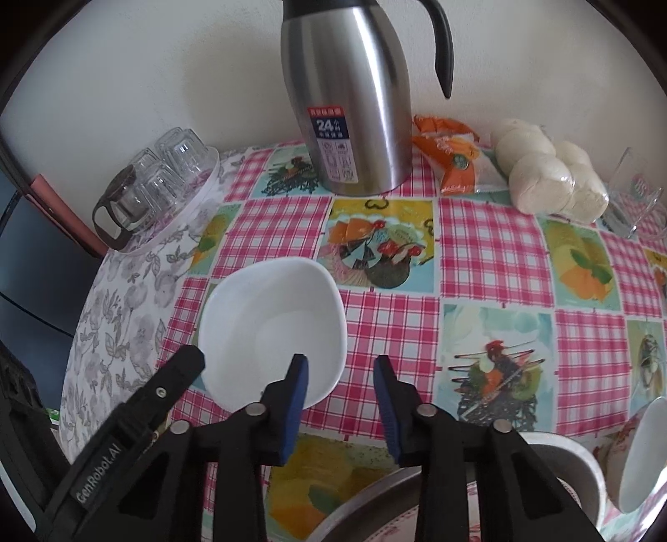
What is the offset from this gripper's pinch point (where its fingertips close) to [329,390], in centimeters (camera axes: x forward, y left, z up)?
(0.8, 0.6, -1.8)

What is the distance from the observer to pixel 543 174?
0.172m

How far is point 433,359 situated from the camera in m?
0.190

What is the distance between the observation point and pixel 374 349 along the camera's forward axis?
0.671ft

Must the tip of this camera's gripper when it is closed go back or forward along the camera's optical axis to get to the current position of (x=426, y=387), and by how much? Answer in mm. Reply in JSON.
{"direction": "forward", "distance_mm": 53}

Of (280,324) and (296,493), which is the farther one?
(280,324)

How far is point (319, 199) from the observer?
294 mm

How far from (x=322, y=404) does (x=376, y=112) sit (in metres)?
0.261

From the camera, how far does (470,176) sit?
9.03 inches

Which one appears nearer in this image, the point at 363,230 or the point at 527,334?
the point at 527,334

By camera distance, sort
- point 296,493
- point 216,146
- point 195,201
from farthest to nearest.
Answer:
1. point 216,146
2. point 195,201
3. point 296,493

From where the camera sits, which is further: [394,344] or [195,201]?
[195,201]

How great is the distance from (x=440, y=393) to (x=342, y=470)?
98 millimetres

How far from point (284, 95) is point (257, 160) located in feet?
0.395

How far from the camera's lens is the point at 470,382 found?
17.6 cm

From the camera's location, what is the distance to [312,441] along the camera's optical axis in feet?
0.591

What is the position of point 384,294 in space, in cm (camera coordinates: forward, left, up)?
(22.3, -4.0, -0.1)

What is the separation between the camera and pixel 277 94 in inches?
12.27

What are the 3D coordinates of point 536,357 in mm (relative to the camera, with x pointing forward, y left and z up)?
(168, -171, -55)

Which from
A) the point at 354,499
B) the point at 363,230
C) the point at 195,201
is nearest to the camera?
the point at 354,499

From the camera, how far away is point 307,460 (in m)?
0.174

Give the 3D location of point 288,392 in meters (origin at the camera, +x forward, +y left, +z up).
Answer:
(0.088, 0.018, -0.036)

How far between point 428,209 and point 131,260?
47.1 centimetres

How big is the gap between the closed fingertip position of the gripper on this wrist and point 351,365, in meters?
0.077

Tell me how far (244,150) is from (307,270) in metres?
0.364

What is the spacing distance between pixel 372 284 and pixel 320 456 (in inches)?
6.09

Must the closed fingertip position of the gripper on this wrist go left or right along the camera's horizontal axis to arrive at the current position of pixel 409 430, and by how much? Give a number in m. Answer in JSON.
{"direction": "right", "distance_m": 0.022}
